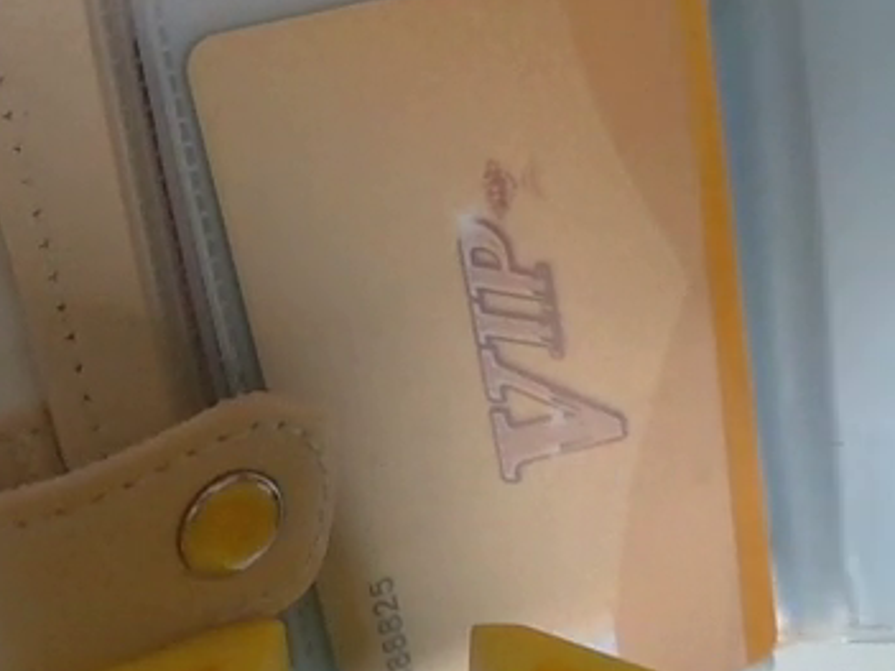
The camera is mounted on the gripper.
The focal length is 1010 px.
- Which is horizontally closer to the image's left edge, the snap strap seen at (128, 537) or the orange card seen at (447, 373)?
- The snap strap.
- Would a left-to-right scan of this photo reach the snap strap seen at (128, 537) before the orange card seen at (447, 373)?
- Yes.
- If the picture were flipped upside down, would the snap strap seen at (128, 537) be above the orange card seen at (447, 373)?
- Yes.
